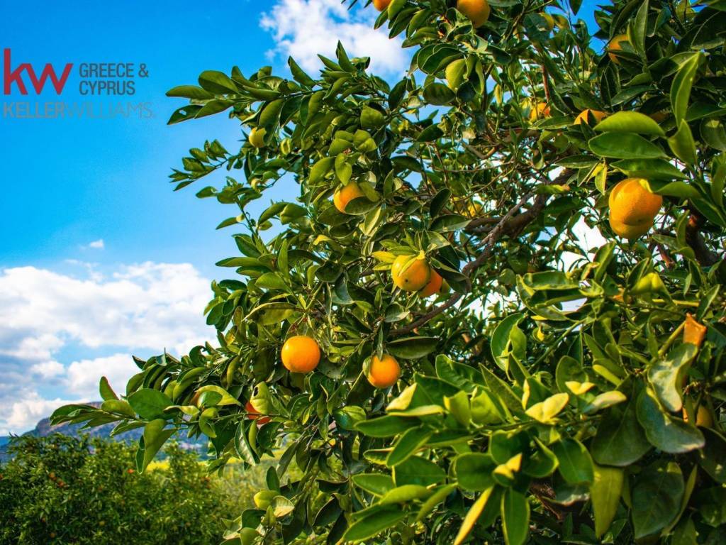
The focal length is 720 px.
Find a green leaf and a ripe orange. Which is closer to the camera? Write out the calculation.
Green leaf: at (620, 434), depth ≈ 71.5 cm
Ripe orange: at (632, 208), depth ≈ 93.8 cm
Compare the depths: 71.5 < 93.8
Answer: green leaf
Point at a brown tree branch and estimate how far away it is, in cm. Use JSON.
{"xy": [488, 247], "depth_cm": 131.6}
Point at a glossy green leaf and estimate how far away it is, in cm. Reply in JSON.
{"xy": [624, 147], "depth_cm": 77.7}
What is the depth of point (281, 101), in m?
1.191
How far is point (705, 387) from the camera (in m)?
0.789
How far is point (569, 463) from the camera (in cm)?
66.8
